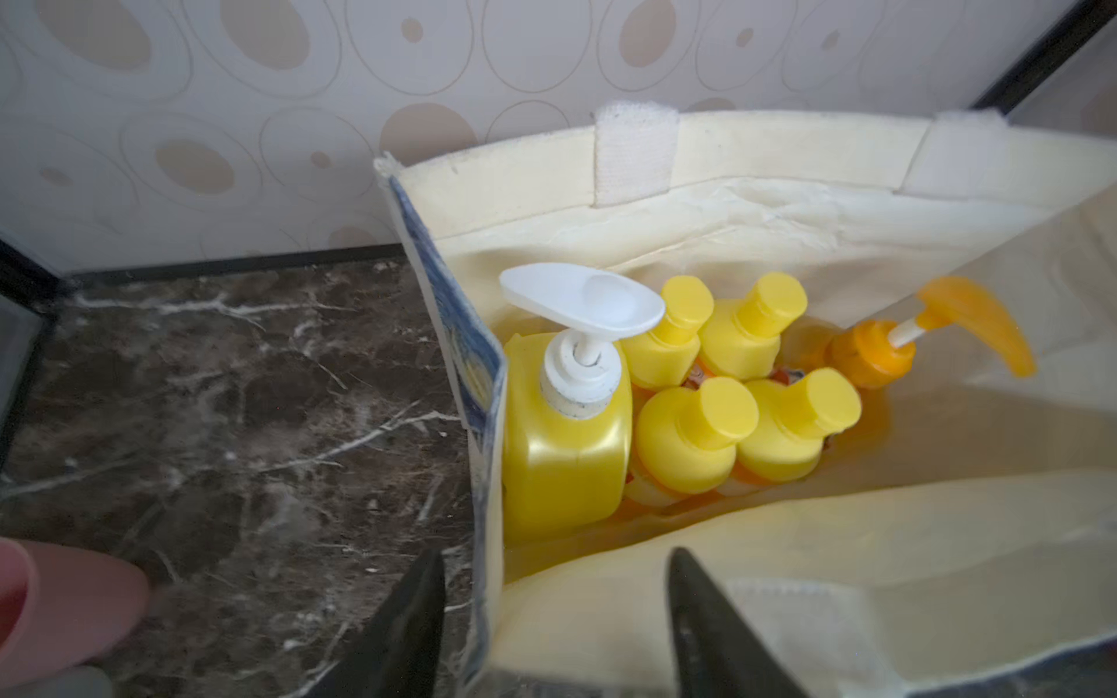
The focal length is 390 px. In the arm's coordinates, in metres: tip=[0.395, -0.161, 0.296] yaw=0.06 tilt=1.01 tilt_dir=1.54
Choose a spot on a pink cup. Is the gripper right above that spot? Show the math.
Pink cup: pixel (99, 606)
Going straight down, the gripper lands at: (509, 588)
Gap right in the image ≈ -0.272 m
Gap up in the image ≈ -0.011 m
Image right, in the arm's axes = (cos(yaw), sin(yaw)) = (cos(0.06), sin(0.06)) = (0.998, 0.060)
Image up, in the arm's axes = (-sin(yaw), cos(yaw)) = (-0.060, 0.998)
Move = gap right * image right + gap up * image up = -0.272 * (0.998, 0.060) + (-0.011) * (-0.060, 0.998) = (-0.271, -0.027) m
Goal = tip + move = (0.395, -0.161) + (-0.271, -0.027) = (0.124, -0.188) m
Distance to move = sqrt((-0.271)^2 + (-0.027)^2) = 0.272 m
Lined up (within 0.02 m)? 0.272 >= 0.02, so no
